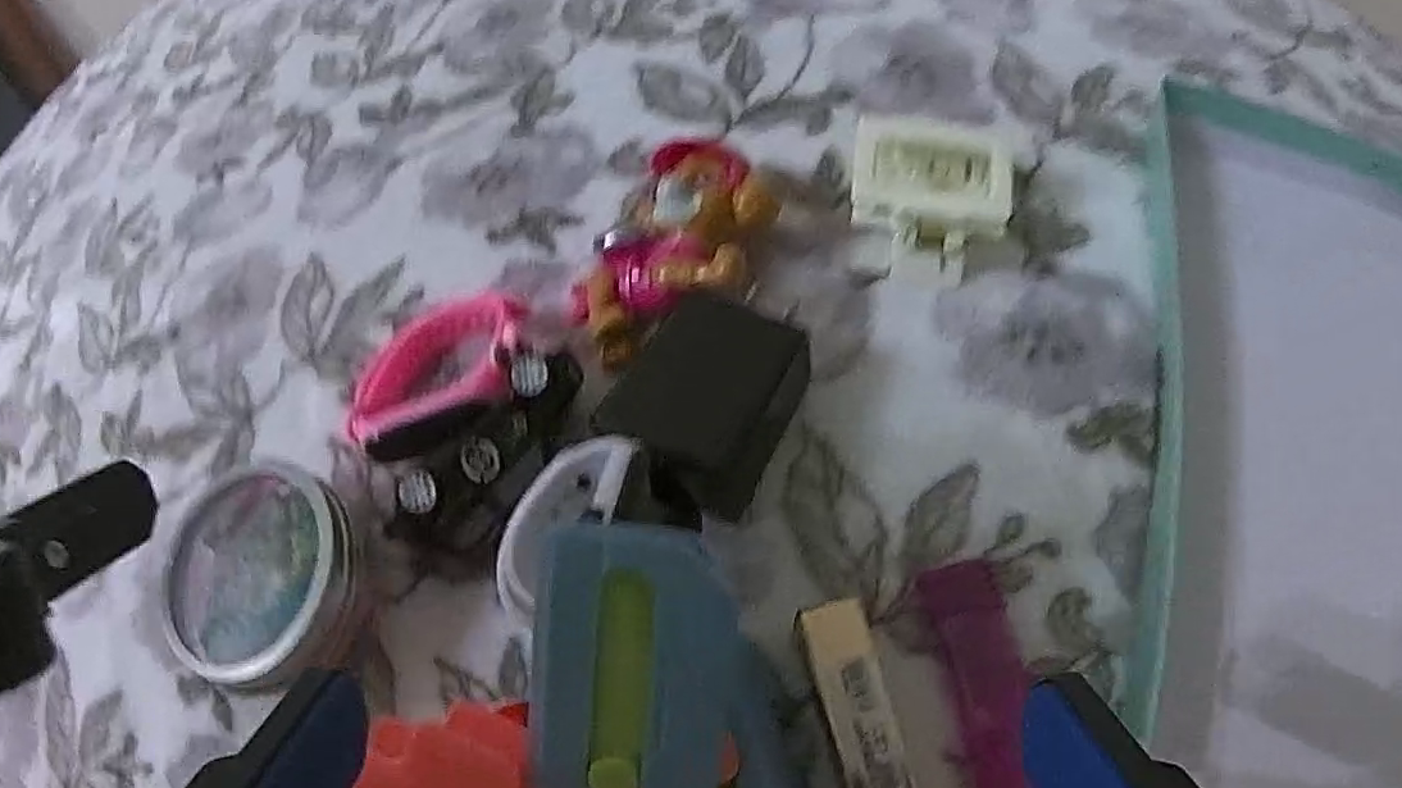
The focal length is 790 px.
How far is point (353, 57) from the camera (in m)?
0.37
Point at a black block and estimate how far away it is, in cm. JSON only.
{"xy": [711, 399], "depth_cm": 20.0}
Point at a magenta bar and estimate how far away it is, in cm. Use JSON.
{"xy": [982, 722], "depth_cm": 17.1}
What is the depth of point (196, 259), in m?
0.31
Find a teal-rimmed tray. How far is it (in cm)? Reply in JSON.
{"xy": [1178, 364], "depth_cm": 17.7}
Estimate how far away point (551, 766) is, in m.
0.15
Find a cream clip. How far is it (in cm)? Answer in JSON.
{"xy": [936, 177], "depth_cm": 23.4}
